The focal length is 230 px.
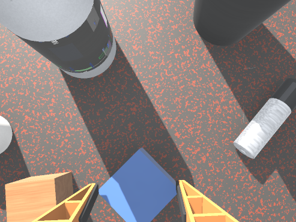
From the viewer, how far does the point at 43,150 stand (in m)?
0.178

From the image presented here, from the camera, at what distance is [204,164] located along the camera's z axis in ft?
0.567

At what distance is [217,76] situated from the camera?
0.181 meters

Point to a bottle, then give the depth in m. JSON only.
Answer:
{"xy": [52, 17], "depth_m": 0.103}

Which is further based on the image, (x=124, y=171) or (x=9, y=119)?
(x=9, y=119)

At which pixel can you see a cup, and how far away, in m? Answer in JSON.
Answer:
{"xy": [242, 2], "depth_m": 0.116}

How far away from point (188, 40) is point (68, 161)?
13.3cm

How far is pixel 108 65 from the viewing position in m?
0.183

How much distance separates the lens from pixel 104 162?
0.175 metres

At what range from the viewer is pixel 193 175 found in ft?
0.564

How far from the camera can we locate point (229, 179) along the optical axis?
17.1 centimetres

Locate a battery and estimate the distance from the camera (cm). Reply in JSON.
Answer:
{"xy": [270, 117], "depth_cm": 15.8}

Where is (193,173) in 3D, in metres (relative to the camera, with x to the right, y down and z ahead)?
(0.035, 0.048, 0.172)

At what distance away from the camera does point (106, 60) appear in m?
0.171

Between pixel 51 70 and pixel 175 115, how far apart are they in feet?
0.336

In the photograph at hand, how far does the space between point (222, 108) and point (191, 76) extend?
3.5cm

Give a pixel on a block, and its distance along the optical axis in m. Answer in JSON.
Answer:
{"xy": [139, 190], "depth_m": 0.138}

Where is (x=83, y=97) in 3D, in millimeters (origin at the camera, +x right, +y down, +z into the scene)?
(-49, -10, 182)

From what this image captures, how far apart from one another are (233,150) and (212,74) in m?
0.062
